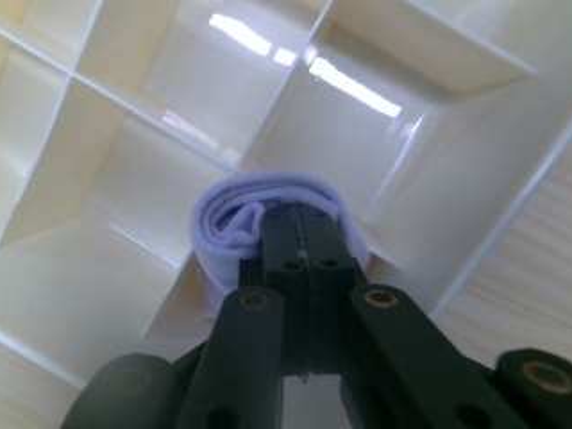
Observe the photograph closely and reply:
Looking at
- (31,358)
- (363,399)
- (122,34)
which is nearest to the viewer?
(363,399)

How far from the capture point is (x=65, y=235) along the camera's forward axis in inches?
5.91

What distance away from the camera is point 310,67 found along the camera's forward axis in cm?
15.4

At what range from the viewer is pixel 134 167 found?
16.3 cm

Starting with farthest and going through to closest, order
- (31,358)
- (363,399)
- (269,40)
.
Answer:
(269,40) > (31,358) > (363,399)

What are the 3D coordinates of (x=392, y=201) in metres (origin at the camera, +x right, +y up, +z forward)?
(0.042, 0.005, 0.157)

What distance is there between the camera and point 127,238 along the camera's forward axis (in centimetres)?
16.8

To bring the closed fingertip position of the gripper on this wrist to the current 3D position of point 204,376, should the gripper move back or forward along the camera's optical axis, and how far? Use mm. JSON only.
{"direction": "back", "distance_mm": 60}

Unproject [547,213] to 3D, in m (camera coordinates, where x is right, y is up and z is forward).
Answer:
(0.106, 0.000, 0.165)

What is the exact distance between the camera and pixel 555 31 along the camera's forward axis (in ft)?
0.368

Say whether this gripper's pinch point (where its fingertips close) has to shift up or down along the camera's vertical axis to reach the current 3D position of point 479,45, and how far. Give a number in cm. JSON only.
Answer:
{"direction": "up", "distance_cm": 5.2}

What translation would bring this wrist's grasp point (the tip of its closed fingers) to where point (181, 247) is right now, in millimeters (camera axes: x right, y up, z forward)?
(-47, -8, 56)

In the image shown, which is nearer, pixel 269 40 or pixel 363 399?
pixel 363 399

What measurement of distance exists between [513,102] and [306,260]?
7.6cm

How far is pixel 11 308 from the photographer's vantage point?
104 millimetres

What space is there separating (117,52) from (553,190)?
0.174 m

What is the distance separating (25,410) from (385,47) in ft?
0.784

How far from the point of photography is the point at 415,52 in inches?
5.44

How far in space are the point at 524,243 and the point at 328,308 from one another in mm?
128

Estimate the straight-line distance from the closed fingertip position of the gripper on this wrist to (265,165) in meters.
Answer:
0.058

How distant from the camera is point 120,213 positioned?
0.548ft

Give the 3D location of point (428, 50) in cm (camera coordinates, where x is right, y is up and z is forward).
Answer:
(4.7, 5.4, 13.2)

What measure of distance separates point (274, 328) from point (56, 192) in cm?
11.4

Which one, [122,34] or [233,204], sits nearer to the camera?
[233,204]

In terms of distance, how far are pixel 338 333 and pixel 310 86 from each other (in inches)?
4.23

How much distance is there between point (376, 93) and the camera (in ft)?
0.512

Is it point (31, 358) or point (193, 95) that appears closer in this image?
point (31, 358)
